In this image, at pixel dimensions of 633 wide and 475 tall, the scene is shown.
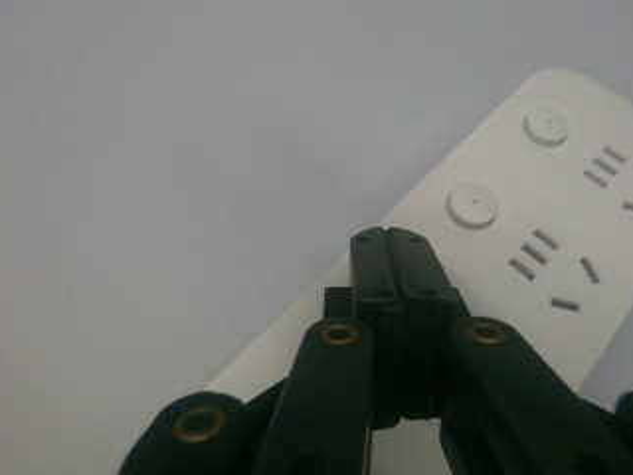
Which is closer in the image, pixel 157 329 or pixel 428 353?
pixel 428 353

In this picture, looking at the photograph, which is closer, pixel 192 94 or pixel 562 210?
pixel 562 210

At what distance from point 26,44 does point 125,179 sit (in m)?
0.09

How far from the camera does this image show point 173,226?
0.516 ft

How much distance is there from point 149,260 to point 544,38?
8.10 inches

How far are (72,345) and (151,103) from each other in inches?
3.94

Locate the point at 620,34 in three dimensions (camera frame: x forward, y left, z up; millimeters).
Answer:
(206, -152, 101)

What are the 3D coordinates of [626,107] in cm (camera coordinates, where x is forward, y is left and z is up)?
(14.4, -10.9, 4.6)

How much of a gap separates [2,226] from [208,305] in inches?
3.20

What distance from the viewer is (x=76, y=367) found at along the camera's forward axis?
0.14m

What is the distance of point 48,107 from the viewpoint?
0.18 m

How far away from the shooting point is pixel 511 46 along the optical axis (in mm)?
200

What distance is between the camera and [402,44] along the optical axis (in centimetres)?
20.0

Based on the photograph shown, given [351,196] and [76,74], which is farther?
[76,74]

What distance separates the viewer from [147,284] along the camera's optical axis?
0.15 meters

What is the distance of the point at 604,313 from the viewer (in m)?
0.11

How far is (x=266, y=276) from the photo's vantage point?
0.489ft

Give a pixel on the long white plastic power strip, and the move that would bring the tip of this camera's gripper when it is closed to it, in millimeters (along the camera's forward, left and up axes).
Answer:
(554, 238), offset (10, -55, 6)
